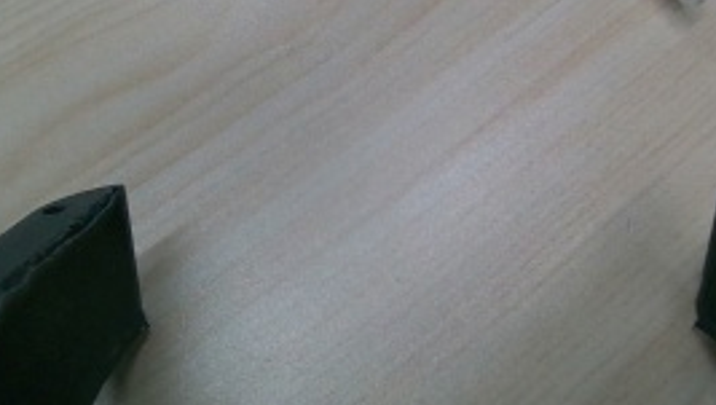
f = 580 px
point (119, 113) distance from viewpoint: 0.12 m
point (54, 132) distance from viewpoint: 0.12 m
point (274, 258) distance from viewpoint: 0.11 m
